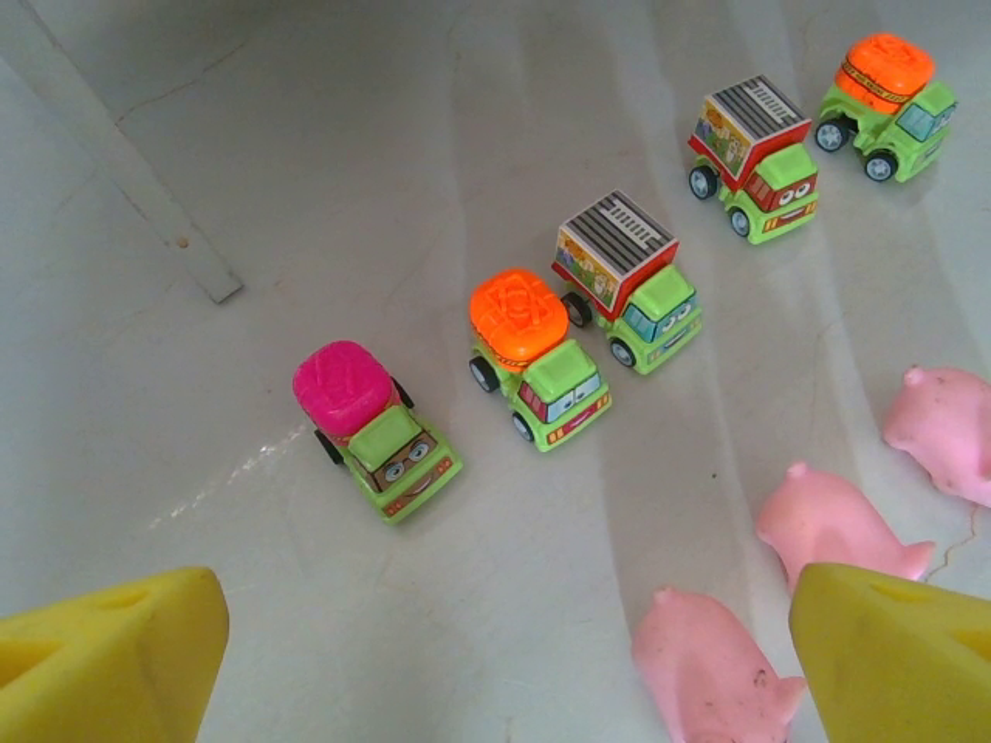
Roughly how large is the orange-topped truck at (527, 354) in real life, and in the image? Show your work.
Actual span ≈ 5.4 cm
Opposite edges: (482, 286), (578, 430)
Span in the image = √((578 − 482)² + (430 − 286)²) = 173 px
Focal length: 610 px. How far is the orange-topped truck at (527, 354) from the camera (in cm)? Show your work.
Depth = focal length × actual span ÷ span in the image = 610 × 5.4 ÷ 173 = 19.0 cm
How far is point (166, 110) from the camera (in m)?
0.28
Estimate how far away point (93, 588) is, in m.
0.18
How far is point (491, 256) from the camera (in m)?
0.23
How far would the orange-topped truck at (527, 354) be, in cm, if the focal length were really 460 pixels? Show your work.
Depth = focal length × actual span ÷ span in the image = 460 × 5.4 ÷ 173 = 14.4 cm
